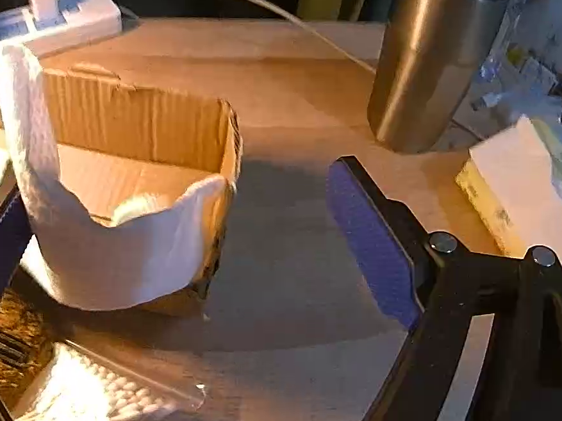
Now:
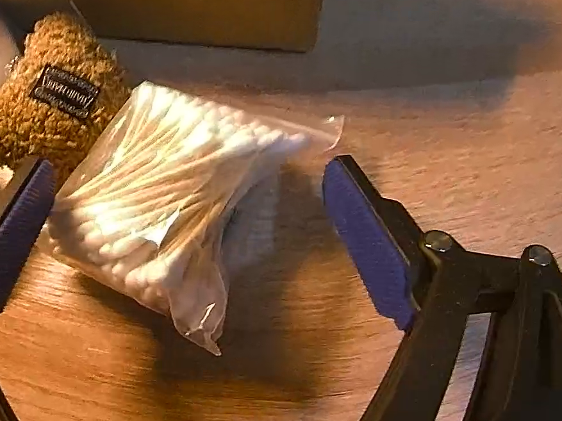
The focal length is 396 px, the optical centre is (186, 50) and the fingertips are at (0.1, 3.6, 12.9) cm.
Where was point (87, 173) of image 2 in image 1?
[23, 408]
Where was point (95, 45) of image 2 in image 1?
[26, 312]
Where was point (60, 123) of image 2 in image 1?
[5, 372]
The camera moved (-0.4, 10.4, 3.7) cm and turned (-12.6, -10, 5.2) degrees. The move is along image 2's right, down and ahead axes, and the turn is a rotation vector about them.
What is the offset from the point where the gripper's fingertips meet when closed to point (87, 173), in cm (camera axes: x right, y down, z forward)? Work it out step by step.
In image 1: (23, 408)
Lens distortion: too large to triangulate
Depth ≈ 12.0 cm
Right of the camera ≈ -3.2 cm
Down from the camera ≈ 4.0 cm
Offset = (right, down, depth) - fingertips = (-3.2, 4.0, 12.0) - (0.1, 3.6, 12.9) = (-3.3, 0.4, -0.9) cm
Between the fingers? maybe
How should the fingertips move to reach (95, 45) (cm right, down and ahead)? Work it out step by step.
In image 1: (26, 312)
Lens distortion: too large to triangulate
Depth ≈ 16.4 cm
Right of the camera = (x - centre x) × depth / focal length = (95 - 186) × 16.4 / 396 = -3.8 cm
Down from the camera = (y - centre y) × depth / focal length = (45 - 50) × 16.4 / 396 = -0.2 cm
Offset = (right, down, depth) - fingertips = (-3.8, -0.2, 16.4) - (0.1, 3.6, 12.9) = (-3.9, -3.8, 3.5) cm
Between the fingers? no
